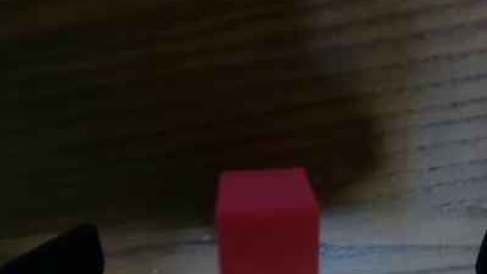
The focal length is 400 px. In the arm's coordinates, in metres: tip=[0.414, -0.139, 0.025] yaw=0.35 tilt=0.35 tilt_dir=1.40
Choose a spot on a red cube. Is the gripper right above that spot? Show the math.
Red cube: pixel (266, 234)
Going straight down, the gripper lands at: (283, 242)
Offset right in the picture ≈ -0.004 m
Offset up in the picture ≈ 0.003 m
Picture right, in the arm's axes = (cos(yaw), sin(yaw)) = (cos(0.35), sin(0.35)) = (0.939, 0.343)
Picture up, in the arm's axes = (-sin(yaw), cos(yaw)) = (-0.343, 0.939)
Move = offset right × picture right + offset up × picture up = -0.004 × (0.939, 0.343) + 0.003 × (-0.343, 0.939) = (-0.005, 0.001) m
New position = tip + move = (0.414, -0.139) + (-0.005, 0.001) = (0.409, -0.138) m
Length of the move = √((-0.005)² + 0.001²) = 0.005 m
Lined up (within 0.02 m)? 0.005 < 0.02, so yes
